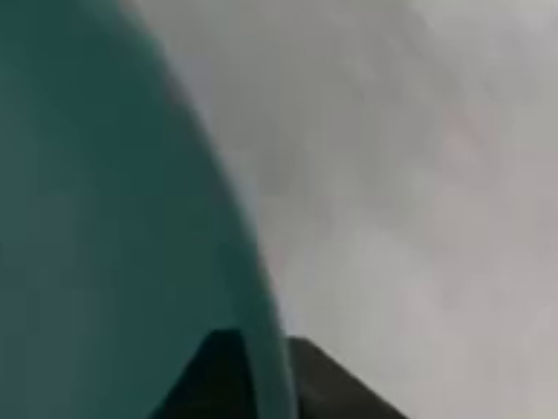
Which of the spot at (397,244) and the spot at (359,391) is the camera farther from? The spot at (397,244).
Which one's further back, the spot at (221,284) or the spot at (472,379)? The spot at (472,379).
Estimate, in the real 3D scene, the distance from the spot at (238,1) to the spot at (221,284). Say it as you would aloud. Five centimetres.
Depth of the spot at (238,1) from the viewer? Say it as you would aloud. Fifteen centimetres.
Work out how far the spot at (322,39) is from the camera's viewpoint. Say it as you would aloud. Sixteen centimetres.
